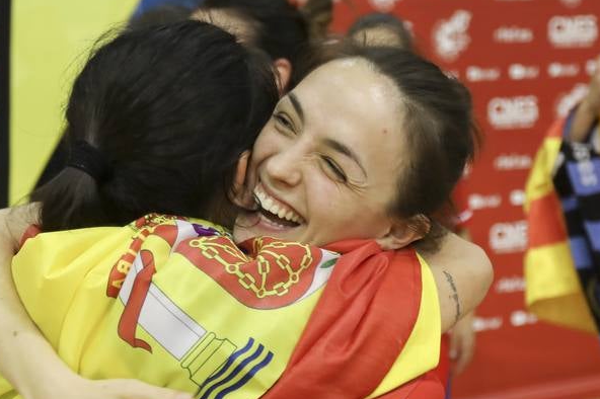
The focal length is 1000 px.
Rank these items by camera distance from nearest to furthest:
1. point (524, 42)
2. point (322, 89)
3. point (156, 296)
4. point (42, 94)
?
point (156, 296) < point (322, 89) < point (42, 94) < point (524, 42)

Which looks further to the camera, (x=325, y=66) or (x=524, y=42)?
(x=524, y=42)

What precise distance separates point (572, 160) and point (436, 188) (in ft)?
3.45

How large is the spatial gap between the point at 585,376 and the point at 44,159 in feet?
9.64

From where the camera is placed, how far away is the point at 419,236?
117 cm

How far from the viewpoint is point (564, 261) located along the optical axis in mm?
2121

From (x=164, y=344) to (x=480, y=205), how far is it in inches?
133

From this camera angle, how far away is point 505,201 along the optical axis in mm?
4112

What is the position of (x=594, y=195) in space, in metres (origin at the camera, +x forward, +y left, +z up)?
(2.02, -0.58, 0.00)

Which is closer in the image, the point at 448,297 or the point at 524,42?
the point at 448,297

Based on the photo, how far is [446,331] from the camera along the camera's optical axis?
1.16 metres

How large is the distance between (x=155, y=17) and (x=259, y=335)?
654 mm

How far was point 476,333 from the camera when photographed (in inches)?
162

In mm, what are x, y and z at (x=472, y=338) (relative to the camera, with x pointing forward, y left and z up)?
(2577, -442, -359)

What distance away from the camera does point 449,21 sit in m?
3.94

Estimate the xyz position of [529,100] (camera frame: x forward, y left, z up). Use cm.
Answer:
(415, -92, 39)

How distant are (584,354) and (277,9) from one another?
3.10m

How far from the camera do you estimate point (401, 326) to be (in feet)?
2.77

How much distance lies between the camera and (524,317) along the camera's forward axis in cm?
421

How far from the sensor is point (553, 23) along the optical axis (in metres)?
4.16

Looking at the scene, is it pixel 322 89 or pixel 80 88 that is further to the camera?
pixel 322 89

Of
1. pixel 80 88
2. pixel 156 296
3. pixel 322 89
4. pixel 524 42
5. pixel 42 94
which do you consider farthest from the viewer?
pixel 524 42

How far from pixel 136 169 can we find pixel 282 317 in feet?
0.60
